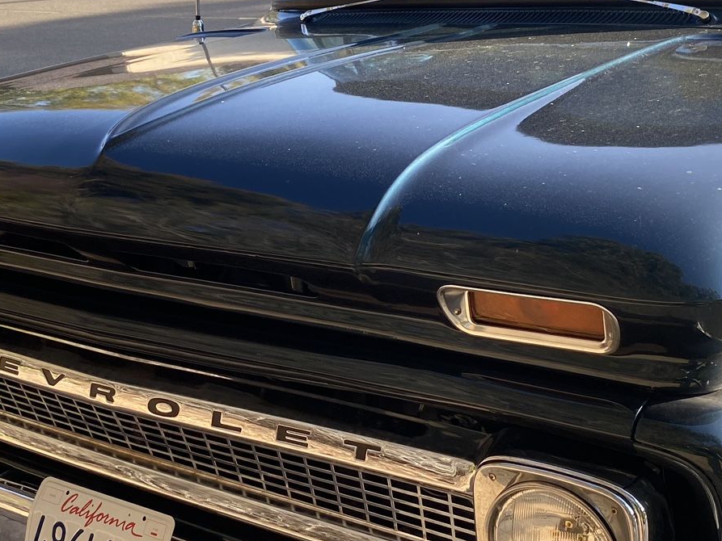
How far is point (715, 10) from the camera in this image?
2.90 meters

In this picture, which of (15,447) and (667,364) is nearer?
(667,364)

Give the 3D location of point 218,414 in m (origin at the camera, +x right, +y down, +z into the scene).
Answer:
(-0.24, 0.24, 1.98)

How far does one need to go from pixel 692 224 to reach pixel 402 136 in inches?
22.3

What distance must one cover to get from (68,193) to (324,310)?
1.78 feet

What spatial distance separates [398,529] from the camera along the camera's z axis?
189 centimetres

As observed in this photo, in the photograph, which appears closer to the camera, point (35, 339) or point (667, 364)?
point (667, 364)

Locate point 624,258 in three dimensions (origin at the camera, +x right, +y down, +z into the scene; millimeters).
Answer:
(355, -16, 1588)

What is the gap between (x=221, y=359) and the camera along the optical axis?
6.40 feet

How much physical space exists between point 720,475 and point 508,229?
43 cm

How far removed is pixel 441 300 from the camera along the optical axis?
1.72 meters

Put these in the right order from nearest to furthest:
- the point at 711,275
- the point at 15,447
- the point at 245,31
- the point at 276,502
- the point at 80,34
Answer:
the point at 711,275 → the point at 276,502 → the point at 15,447 → the point at 245,31 → the point at 80,34

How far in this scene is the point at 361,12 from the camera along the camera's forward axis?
335 centimetres

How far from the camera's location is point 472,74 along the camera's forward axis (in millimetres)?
2416

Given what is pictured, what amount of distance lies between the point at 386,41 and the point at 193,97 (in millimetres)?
749

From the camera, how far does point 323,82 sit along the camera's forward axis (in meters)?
2.41

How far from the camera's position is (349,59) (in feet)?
8.79

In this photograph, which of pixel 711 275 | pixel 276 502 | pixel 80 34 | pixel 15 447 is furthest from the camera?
pixel 80 34

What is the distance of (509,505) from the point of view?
66.9 inches

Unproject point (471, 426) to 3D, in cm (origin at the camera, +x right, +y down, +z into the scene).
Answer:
(16, 23, 177)

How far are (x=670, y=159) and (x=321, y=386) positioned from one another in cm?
64

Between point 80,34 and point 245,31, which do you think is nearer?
point 245,31

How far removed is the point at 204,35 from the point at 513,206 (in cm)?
204
